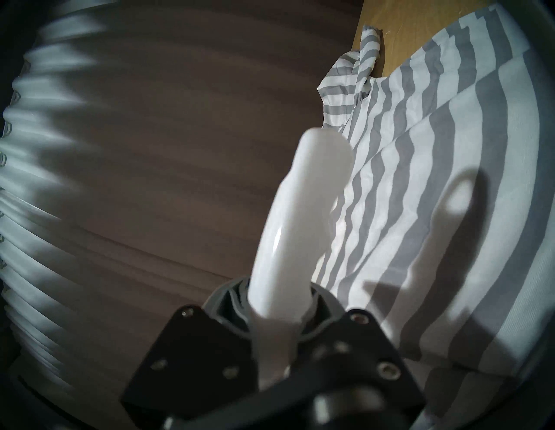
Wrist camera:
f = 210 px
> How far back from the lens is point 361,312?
8.0 centimeters
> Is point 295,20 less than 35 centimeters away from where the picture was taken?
no
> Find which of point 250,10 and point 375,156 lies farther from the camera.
point 250,10
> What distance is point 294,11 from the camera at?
82.6 centimeters
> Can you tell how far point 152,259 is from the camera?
100.0 centimeters
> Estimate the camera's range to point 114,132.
93.1 centimeters
